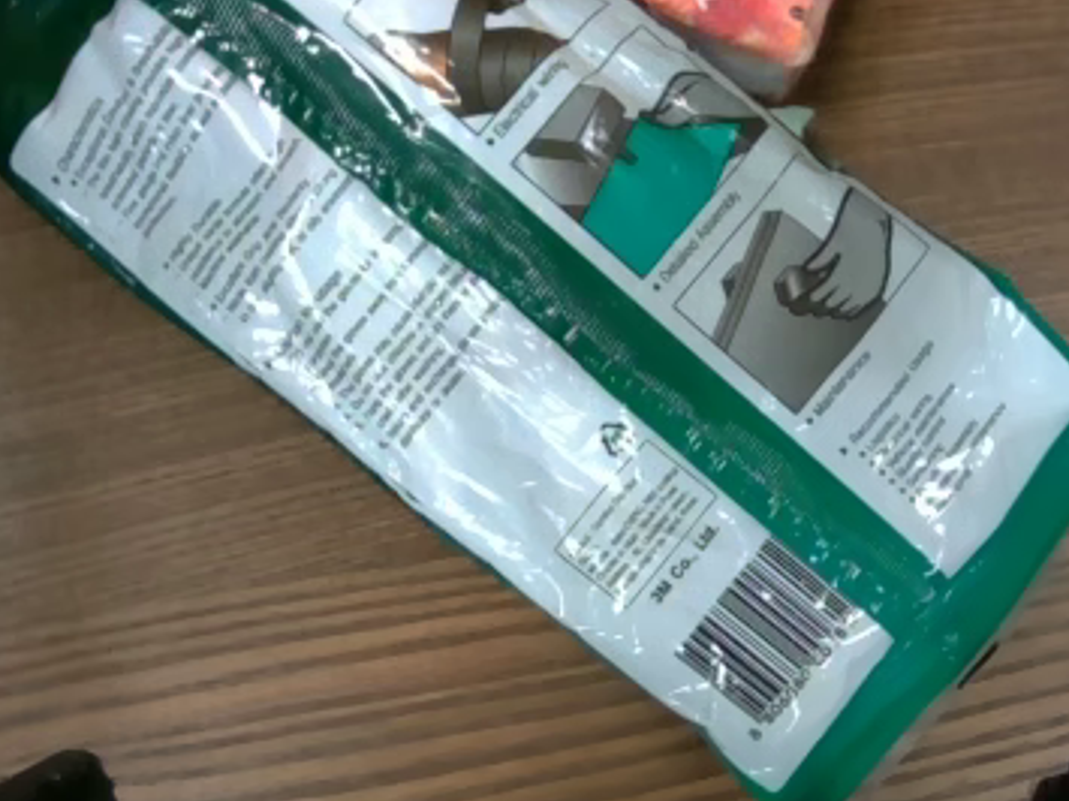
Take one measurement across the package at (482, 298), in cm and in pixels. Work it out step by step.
Physical size ≈ 11.9 cm
Endpoints: (355, 452), (685, 53)
Size in the image = √((685 - 355)² + (452 - 53)²) = 518 px
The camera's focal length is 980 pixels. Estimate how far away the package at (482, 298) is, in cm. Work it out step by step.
Depth = focal length × physical size / size in the image = 980 × 11.9 / 518 = 22.5 cm
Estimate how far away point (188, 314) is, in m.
0.225
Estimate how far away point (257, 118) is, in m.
0.215
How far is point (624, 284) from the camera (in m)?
0.218
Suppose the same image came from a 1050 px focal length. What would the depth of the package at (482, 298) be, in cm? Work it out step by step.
Depth = focal length × physical size / size in the image = 1050 × 11.9 / 518 = 24.1 cm
